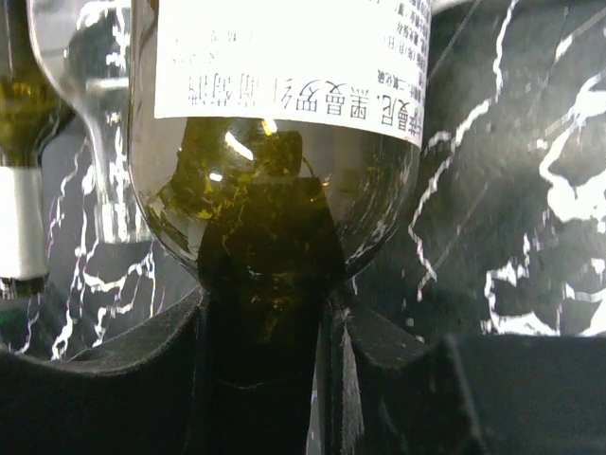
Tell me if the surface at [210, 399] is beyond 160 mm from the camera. nope
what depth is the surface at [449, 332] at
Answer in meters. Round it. Approximately 0.15 m.
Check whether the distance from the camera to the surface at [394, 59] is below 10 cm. yep
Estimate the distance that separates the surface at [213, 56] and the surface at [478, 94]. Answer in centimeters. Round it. Somewhere around 10 cm.
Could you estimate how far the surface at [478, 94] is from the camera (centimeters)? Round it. Depth: 14 cm.
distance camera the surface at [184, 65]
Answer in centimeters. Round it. Its depth is about 7 cm.
